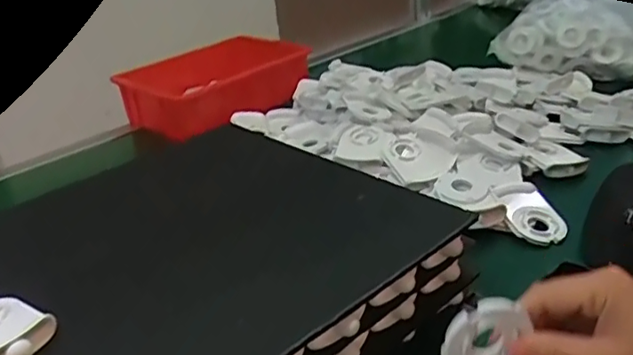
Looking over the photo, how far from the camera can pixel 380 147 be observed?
0.699 m

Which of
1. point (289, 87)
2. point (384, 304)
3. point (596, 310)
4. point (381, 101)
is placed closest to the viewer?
point (596, 310)

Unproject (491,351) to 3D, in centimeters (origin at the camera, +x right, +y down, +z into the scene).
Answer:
(10.7, 10.7, 35.5)

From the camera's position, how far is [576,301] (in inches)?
13.35

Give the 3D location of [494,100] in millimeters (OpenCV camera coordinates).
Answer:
(288, -124, 935)

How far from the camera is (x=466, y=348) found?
34.7 centimetres

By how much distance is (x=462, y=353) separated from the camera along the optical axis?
0.348m

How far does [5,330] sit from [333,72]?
77.1 cm

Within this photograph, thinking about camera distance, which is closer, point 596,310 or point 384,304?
point 596,310

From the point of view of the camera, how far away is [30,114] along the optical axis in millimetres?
1667

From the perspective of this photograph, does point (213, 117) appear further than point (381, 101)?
Yes

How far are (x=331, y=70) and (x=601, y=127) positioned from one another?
47.0 centimetres

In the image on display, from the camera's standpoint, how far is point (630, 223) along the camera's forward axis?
0.489 m

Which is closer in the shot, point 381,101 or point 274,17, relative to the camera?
point 381,101

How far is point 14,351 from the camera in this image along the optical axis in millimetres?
368

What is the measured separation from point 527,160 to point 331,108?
313 millimetres

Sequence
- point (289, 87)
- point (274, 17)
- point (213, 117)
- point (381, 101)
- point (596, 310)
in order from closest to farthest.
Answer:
point (596, 310) < point (381, 101) < point (213, 117) < point (289, 87) < point (274, 17)

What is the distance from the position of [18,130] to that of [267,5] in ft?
2.657

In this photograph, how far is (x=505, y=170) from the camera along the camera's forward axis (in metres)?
0.703

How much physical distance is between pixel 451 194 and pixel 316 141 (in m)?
0.239

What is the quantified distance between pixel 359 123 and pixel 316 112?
173mm

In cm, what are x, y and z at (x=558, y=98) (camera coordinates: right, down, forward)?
(41.2, -13.5, 98.4)

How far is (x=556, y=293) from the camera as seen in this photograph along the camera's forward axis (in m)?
0.343
